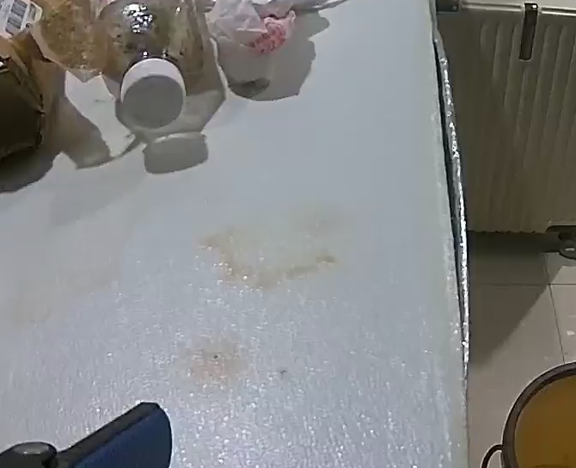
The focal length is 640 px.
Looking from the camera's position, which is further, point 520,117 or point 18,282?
point 520,117

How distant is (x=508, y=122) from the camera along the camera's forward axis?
1.039 metres

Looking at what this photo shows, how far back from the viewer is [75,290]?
27.0 cm

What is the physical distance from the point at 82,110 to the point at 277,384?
23.4 cm

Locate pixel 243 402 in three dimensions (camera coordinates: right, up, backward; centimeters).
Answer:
(-1.6, -5.9, -22.1)

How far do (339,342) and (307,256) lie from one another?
47 millimetres

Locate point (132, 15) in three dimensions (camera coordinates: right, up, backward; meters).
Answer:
(-0.088, 0.119, -0.333)

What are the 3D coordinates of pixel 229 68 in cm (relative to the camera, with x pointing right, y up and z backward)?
(-3.5, 9.5, -36.4)

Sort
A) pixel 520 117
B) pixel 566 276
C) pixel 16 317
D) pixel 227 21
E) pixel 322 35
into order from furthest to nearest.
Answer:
pixel 566 276 → pixel 520 117 → pixel 322 35 → pixel 227 21 → pixel 16 317

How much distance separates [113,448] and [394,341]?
139 mm

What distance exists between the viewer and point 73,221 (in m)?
0.302

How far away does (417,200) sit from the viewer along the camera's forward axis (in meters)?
0.284

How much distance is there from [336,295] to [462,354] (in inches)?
2.17

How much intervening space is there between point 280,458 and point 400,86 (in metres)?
0.229

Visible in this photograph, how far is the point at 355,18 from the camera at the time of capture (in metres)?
0.422

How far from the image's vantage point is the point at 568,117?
1.009 metres

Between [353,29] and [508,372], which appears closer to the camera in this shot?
[353,29]

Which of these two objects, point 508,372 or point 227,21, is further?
point 508,372

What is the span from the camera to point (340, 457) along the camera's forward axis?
200 mm

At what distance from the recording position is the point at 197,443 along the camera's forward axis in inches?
8.31

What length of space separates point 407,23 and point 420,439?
0.298 meters

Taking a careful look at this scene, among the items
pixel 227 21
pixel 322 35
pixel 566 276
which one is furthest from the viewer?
pixel 566 276

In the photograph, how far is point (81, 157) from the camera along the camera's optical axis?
1.119ft
